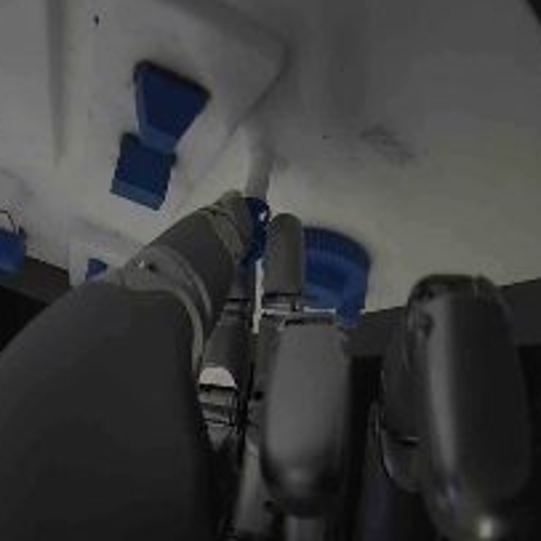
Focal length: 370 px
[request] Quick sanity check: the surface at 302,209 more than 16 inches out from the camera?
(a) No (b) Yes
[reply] (a) No
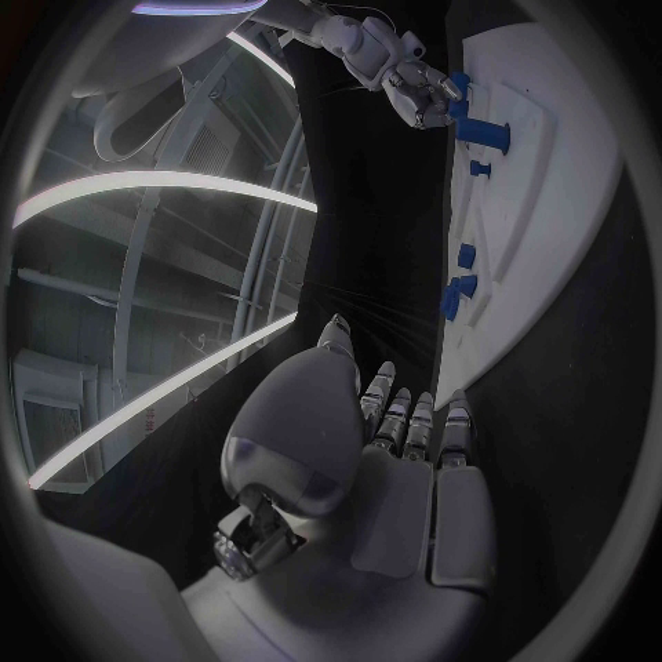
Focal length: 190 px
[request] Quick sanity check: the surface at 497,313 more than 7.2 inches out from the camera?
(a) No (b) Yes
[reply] (a) No
